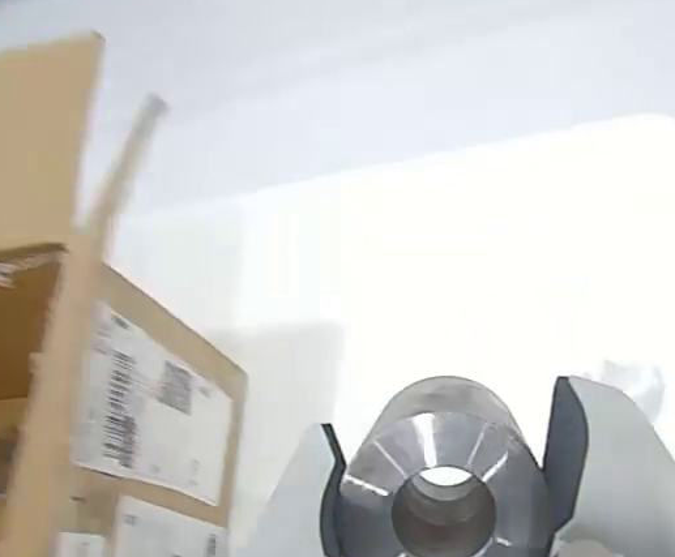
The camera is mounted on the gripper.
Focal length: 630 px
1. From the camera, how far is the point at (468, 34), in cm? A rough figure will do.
about 154cm
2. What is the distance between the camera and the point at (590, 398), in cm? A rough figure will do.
about 10cm
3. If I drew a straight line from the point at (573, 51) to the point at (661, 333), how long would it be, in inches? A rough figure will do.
about 47in
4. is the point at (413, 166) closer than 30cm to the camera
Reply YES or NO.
NO
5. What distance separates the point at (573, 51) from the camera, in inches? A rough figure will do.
about 55in
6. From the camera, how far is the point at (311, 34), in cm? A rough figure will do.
about 174cm
